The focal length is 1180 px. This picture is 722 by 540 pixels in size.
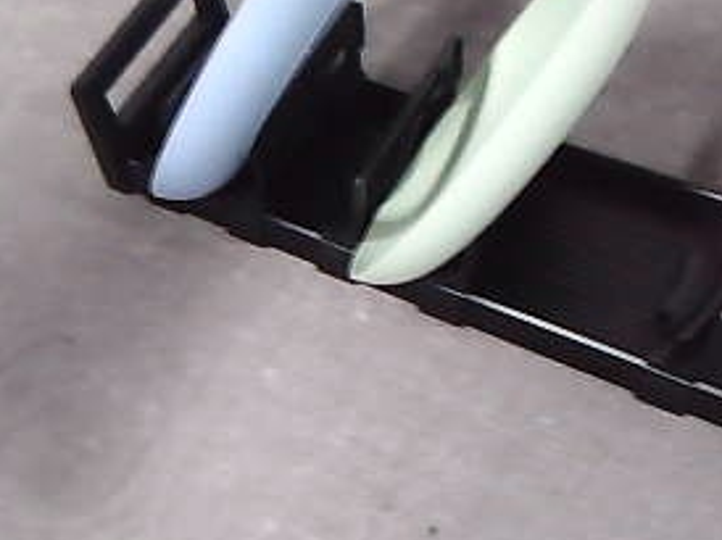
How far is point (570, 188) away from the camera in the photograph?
0.630 meters

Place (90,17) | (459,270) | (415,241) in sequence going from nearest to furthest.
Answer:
(415,241)
(459,270)
(90,17)

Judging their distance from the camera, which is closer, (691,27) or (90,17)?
(691,27)

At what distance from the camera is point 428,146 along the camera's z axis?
62.1 cm

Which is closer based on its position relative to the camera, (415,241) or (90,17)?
(415,241)

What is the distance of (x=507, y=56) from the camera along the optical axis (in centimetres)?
60.7

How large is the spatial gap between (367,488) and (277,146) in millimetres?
189

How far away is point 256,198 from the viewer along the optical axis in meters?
0.610

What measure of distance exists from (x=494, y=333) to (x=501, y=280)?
2.8 centimetres

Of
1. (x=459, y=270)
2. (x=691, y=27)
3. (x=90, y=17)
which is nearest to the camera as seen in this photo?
(x=459, y=270)

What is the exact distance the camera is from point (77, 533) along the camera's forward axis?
0.549 meters

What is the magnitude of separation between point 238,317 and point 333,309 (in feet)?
0.162

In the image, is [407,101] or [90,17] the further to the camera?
[90,17]

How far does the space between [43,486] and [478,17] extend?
367 millimetres

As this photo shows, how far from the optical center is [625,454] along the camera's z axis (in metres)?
0.552

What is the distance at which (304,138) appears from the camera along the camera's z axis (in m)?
0.650

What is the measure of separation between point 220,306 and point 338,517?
0.446 ft

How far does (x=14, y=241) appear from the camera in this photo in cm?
65.3

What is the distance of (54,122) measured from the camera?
700 mm

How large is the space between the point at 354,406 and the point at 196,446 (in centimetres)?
8.0

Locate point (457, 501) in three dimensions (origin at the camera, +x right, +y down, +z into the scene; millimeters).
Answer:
(44, 107, 545)

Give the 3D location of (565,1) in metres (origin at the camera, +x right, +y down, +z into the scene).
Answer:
(0.089, -0.118, 0.553)

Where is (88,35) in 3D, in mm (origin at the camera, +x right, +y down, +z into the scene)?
(-168, -145, 739)
